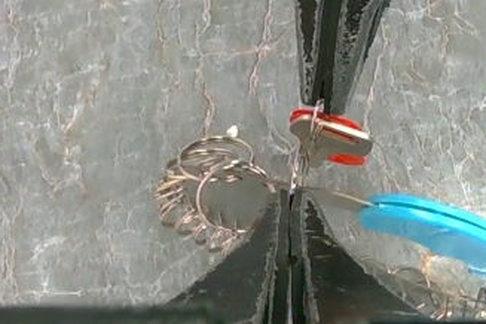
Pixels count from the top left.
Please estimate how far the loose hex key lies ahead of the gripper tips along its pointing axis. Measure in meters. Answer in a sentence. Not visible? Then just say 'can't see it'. can't see it
Give the pixel coordinates of a red key. Not visible? Then just say 'can't see it'. (330, 135)
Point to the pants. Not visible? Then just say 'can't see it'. can't see it
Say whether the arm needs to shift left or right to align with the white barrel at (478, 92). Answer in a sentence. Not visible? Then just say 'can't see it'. can't see it
